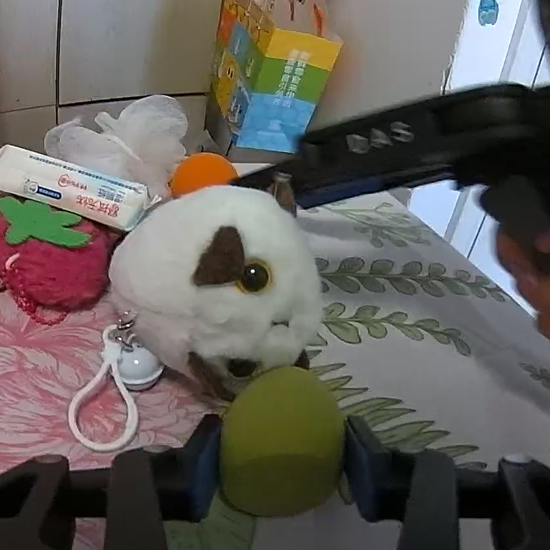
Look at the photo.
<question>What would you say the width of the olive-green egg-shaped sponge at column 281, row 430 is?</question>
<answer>Just about 3.4 cm.</answer>
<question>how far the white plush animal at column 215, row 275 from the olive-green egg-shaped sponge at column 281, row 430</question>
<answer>About 5.0 cm, straight-line.</answer>
